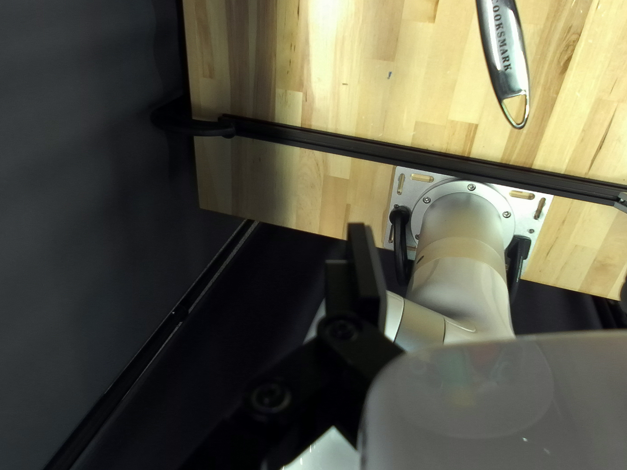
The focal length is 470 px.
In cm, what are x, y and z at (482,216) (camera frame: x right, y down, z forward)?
(18.2, -2.0, 49.7)

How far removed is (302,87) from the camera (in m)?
0.56

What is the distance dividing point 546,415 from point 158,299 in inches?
31.47

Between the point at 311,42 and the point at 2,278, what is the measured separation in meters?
0.42

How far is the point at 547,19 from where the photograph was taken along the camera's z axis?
0.46 m

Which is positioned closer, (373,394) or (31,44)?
(373,394)

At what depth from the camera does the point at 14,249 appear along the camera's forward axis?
482mm

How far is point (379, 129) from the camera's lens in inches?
22.22

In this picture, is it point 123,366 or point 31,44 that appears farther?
point 123,366

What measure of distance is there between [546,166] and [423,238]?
16.8 cm

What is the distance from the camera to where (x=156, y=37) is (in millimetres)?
644

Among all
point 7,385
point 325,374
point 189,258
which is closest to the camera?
point 325,374

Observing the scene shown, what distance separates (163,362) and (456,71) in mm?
654

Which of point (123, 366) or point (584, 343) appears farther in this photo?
point (123, 366)

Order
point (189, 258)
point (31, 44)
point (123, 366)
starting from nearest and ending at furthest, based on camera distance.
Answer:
point (31, 44)
point (123, 366)
point (189, 258)

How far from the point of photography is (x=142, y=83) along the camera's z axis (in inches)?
24.99

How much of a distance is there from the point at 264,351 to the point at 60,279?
1.277 feet

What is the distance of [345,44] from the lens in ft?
1.72

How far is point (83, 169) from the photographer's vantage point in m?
0.56

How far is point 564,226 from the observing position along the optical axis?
55.9cm

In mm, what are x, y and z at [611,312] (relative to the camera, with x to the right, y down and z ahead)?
(585, 153, 906)

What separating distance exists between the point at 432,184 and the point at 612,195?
195 mm

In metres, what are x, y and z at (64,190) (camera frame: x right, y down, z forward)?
(-0.289, -0.052, 0.537)
